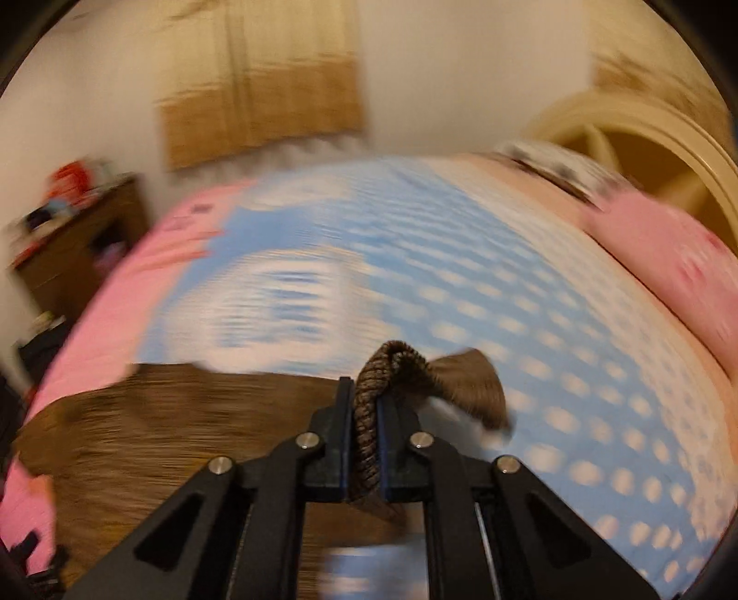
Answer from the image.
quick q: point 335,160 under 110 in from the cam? yep
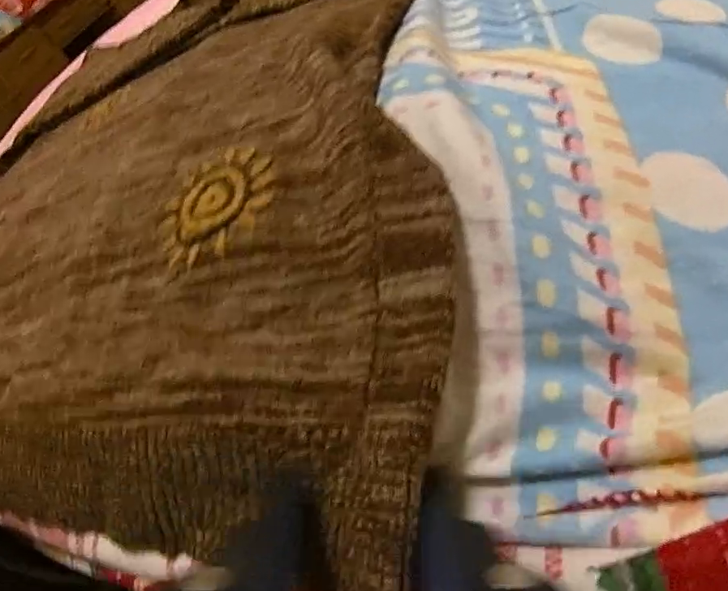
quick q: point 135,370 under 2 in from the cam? nope
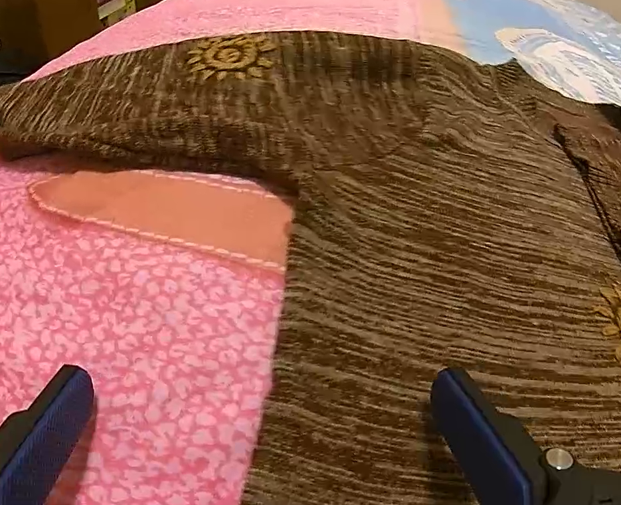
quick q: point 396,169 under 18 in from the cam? yep
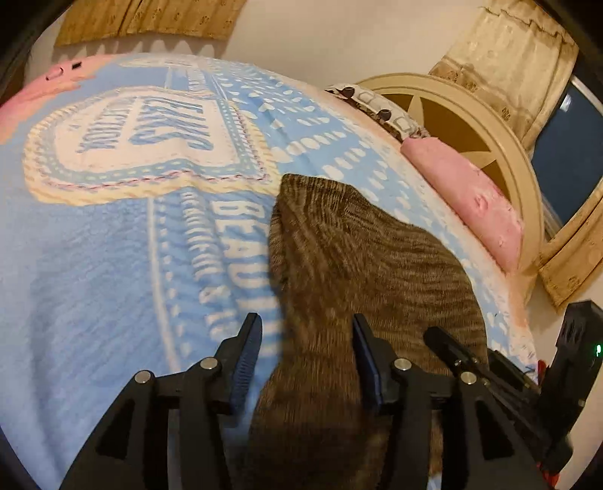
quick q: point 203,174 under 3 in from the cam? nope
